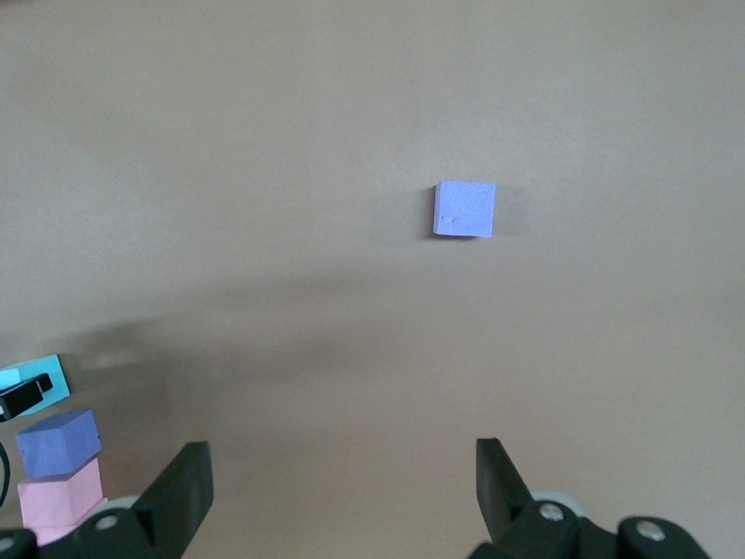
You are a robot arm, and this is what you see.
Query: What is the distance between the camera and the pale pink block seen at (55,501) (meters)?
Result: About 0.541 meters.
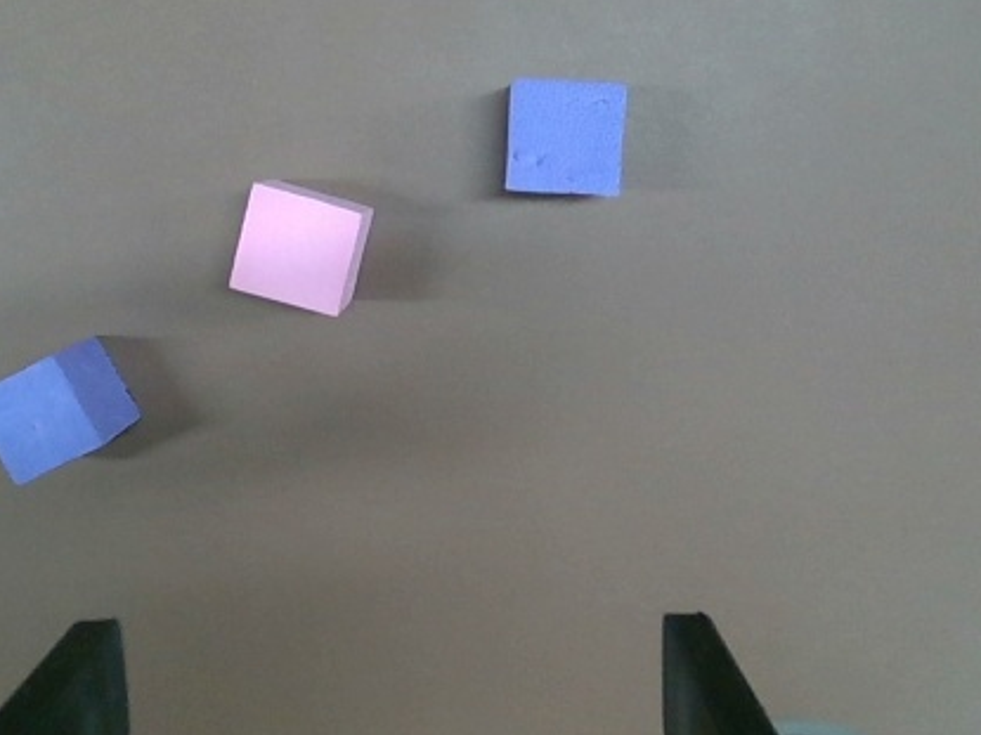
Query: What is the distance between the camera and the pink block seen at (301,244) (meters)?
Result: About 0.495 meters.
